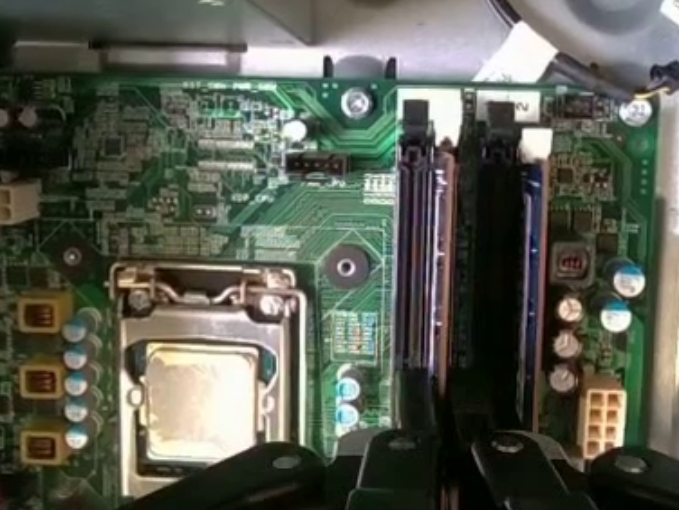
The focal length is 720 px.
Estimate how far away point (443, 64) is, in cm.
19.4
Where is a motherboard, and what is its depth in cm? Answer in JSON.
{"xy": [83, 286], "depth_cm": 19.4}
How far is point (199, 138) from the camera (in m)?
0.19
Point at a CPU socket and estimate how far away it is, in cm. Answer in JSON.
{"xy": [212, 335], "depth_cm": 19.0}
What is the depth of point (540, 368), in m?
0.18
